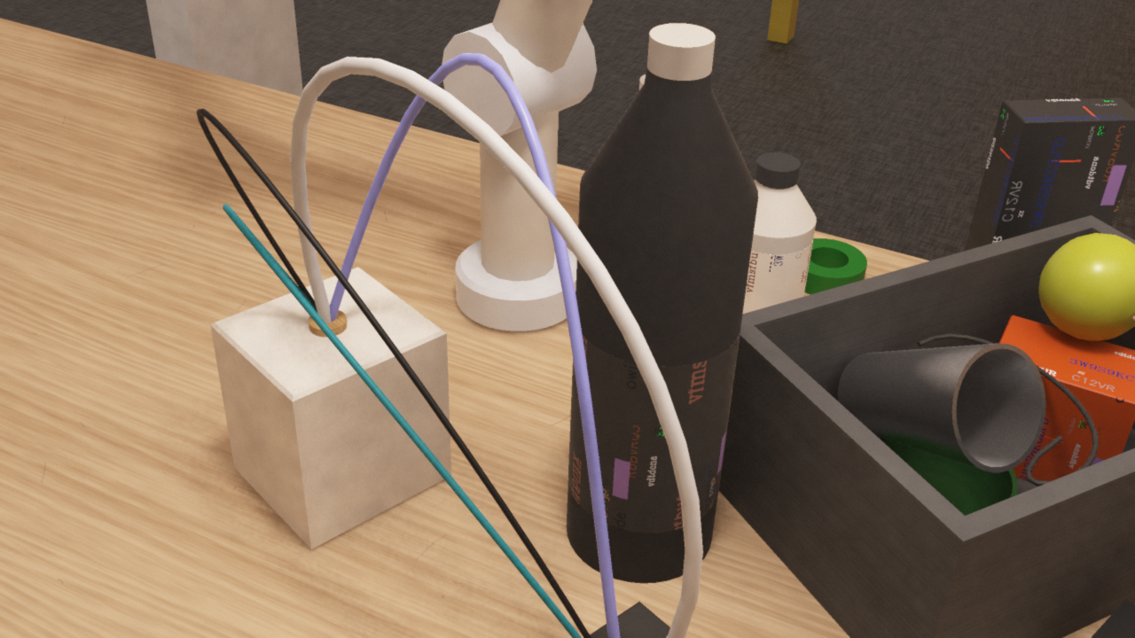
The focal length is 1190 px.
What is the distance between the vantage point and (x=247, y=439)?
0.711m

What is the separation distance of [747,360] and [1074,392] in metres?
0.205

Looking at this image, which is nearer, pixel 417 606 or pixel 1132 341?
pixel 417 606

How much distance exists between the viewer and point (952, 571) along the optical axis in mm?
561

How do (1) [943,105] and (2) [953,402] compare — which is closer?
(2) [953,402]

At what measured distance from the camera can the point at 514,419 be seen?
0.802m

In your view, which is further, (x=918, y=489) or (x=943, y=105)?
(x=943, y=105)

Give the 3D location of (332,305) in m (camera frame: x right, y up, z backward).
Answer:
(-0.134, 0.008, -0.677)

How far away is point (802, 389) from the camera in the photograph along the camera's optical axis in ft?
2.102

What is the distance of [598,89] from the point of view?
300.8cm

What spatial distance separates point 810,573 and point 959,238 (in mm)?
1910

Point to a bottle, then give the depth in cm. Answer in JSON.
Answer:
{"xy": [681, 298], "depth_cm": 57.3}

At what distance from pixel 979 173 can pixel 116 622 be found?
2.405 meters

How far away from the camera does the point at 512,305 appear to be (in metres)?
0.868

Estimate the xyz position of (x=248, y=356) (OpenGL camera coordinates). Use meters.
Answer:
(-0.177, -0.021, -0.662)

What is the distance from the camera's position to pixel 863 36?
132.71 inches

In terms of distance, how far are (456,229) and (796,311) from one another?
1.278ft

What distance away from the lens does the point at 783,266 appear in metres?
0.836
